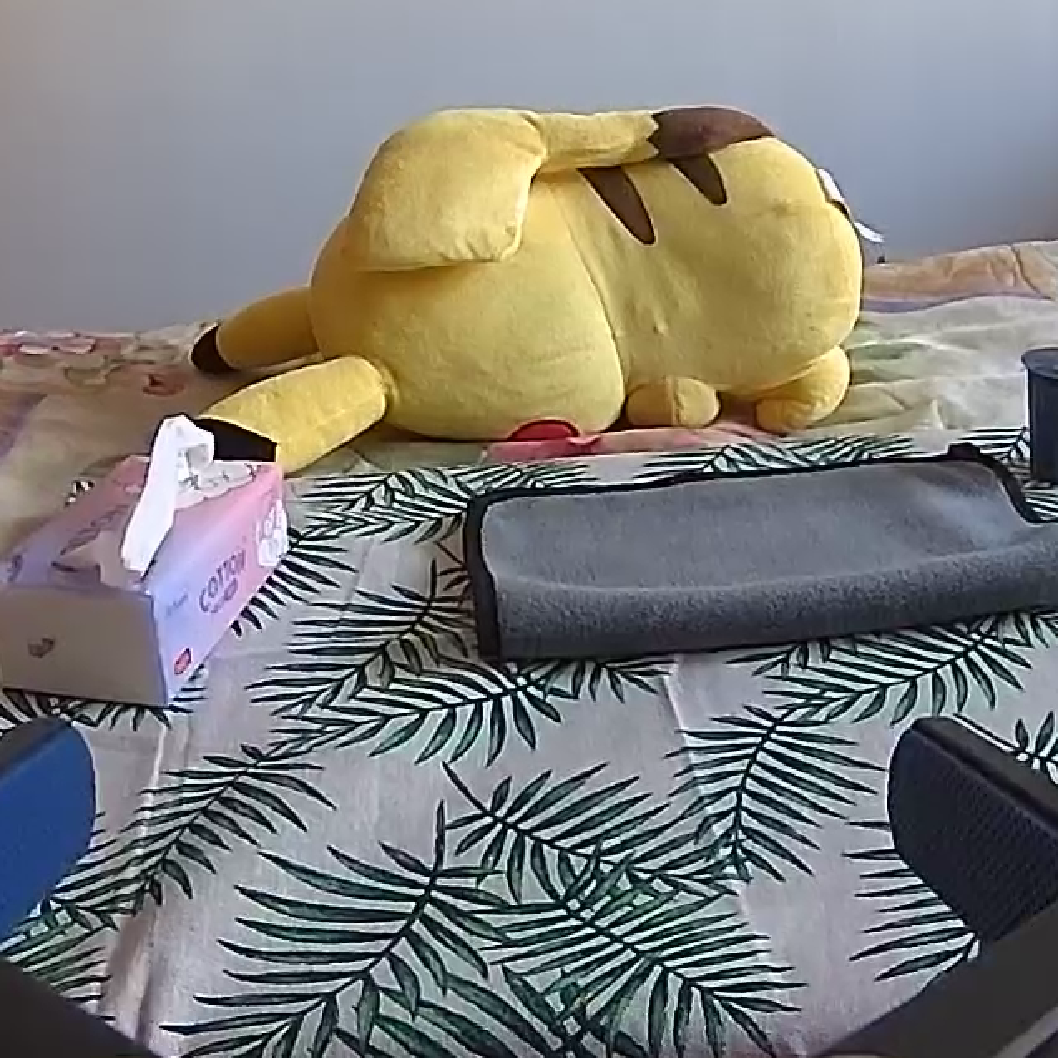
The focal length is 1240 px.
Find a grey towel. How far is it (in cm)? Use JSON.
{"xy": [773, 557], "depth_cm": 55.2}
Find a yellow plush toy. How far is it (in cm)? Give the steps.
Pixel: (590, 308)
Edges: (309, 276), (862, 272)
Size in the image = sqrt((862 - 309)^2 + (276 - 272)^2) = 553 px
Real size: about 36.7 cm
Distance = focal length * real size / size in the image = 1240 * 36.7 / 553 = 82.3 cm
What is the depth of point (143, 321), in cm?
181.7
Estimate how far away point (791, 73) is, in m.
1.700
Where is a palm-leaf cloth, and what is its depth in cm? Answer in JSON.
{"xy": [490, 839], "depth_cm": 39.0}
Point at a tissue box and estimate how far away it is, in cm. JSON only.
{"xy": [148, 595], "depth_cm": 46.3}
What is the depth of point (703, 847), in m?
0.379
